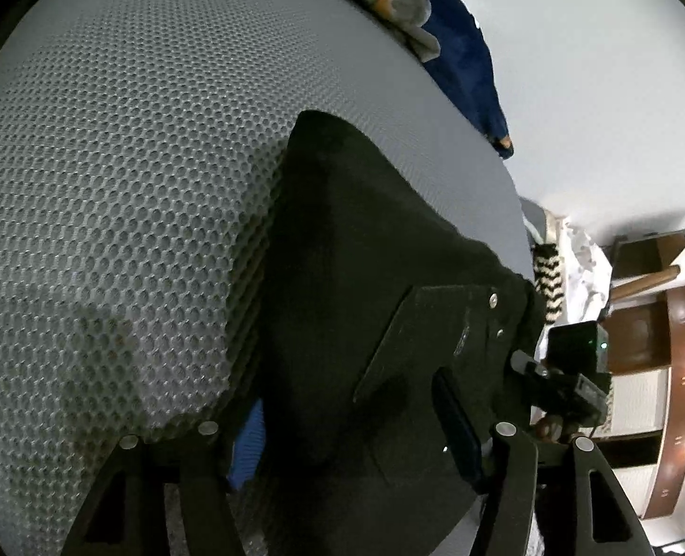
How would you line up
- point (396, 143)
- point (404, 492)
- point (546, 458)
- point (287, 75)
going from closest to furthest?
1. point (546, 458)
2. point (404, 492)
3. point (287, 75)
4. point (396, 143)

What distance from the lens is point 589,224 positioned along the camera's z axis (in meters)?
0.924

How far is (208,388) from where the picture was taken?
98 millimetres

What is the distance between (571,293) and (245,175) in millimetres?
1239

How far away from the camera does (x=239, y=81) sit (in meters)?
0.128

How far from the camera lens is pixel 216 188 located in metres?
0.114

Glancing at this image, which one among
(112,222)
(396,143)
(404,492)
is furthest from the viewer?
(396,143)

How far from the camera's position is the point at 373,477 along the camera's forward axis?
0.366 feet

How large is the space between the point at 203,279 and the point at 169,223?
27 mm

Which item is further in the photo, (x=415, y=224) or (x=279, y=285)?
(x=415, y=224)

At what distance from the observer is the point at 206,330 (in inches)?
4.05

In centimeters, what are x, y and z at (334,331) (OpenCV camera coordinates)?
(-0.3, 2.1, 11.2)

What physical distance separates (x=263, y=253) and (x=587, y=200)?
117.2 centimetres

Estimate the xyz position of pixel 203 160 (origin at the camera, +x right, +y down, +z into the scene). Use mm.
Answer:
(-62, -53, 111)

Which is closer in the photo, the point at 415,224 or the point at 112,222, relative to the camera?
the point at 112,222

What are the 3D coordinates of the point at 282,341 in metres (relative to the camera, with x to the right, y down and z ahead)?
(-0.022, 0.023, 0.103)

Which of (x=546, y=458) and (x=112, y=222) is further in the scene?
(x=112, y=222)

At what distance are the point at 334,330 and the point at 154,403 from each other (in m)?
0.076

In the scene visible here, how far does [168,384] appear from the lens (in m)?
0.087

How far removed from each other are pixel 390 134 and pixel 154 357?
0.760ft

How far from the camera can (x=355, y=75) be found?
0.687ft

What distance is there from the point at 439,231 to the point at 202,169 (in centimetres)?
12.3

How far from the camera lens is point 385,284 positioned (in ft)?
0.422
